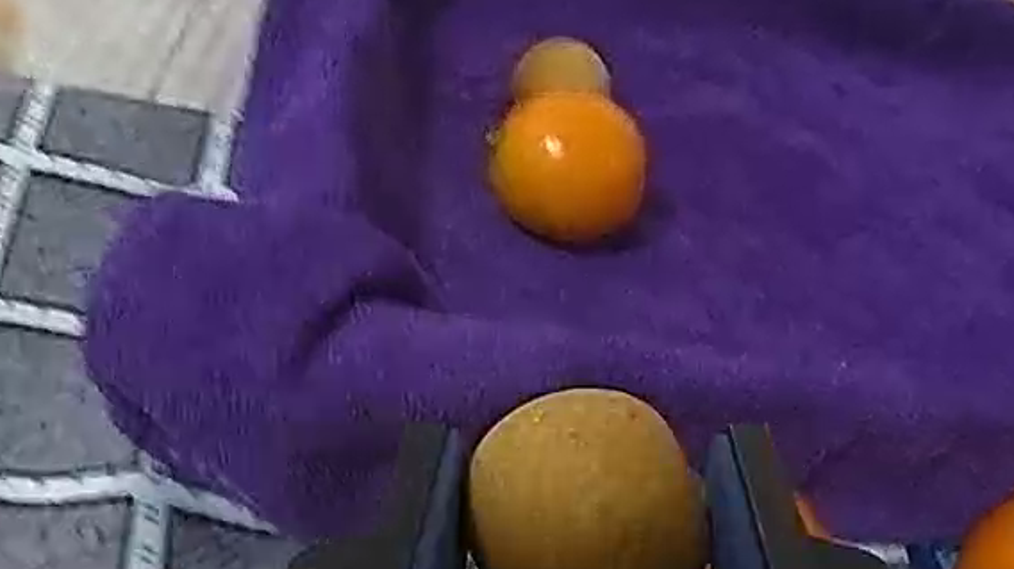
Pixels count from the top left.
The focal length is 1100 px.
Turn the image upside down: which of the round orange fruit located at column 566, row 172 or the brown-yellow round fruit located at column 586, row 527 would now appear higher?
the brown-yellow round fruit
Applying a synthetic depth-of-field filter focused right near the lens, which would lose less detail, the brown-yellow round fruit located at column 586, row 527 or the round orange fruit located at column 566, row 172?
the brown-yellow round fruit
